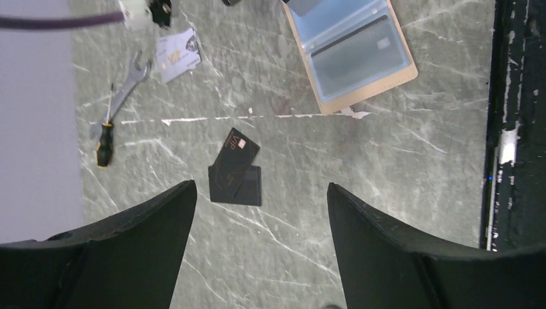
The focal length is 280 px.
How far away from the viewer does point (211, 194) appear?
415 mm

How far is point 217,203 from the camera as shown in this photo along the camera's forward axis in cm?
41.3

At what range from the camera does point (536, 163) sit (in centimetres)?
23.3

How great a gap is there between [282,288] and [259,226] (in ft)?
0.284

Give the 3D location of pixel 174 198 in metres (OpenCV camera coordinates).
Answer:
(-0.042, 0.018, 0.119)

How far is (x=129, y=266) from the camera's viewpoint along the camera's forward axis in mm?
81

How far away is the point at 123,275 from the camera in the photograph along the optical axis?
0.259 ft

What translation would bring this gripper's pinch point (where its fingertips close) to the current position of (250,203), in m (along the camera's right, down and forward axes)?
(-0.024, 0.048, 0.233)

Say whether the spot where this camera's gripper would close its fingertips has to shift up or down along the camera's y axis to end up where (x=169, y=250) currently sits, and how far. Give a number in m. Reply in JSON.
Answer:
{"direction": "down", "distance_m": 0.021}

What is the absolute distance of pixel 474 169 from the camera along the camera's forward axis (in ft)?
0.837

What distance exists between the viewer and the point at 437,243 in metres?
0.074

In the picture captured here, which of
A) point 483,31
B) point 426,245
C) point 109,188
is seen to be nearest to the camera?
point 426,245

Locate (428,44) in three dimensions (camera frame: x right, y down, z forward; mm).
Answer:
(150, -108, 265)

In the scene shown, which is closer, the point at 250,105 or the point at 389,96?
the point at 389,96

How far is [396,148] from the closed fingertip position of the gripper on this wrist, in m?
0.194

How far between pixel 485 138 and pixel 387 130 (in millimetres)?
85

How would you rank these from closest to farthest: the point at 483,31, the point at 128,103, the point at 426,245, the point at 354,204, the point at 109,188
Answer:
the point at 426,245 < the point at 354,204 < the point at 483,31 < the point at 128,103 < the point at 109,188

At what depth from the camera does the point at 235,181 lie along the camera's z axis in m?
0.388

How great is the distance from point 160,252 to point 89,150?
58.2 centimetres

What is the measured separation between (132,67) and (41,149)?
266 mm

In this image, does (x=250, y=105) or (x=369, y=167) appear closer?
(x=369, y=167)

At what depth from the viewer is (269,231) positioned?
1.221ft

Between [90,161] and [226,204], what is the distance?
362 mm

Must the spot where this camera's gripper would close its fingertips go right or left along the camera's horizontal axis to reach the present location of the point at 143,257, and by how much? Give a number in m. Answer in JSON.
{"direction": "left", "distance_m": 0.036}

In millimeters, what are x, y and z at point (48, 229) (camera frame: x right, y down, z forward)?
(-453, 149, 557)

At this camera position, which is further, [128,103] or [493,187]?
[128,103]

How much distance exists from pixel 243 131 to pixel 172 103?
14.3cm
